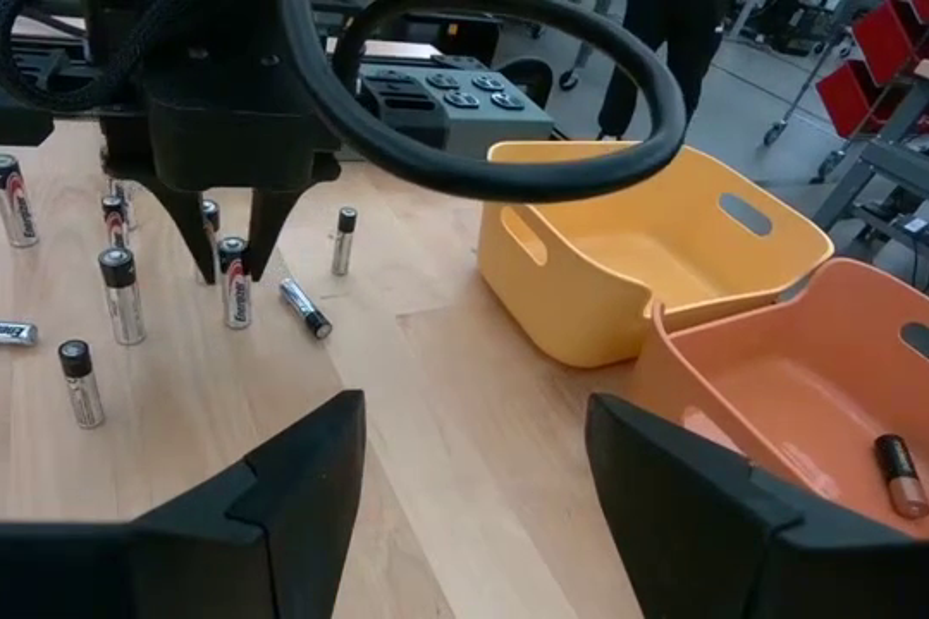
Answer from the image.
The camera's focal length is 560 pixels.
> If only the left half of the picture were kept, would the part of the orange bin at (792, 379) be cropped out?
yes
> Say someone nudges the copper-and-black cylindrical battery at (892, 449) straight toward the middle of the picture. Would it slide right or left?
left
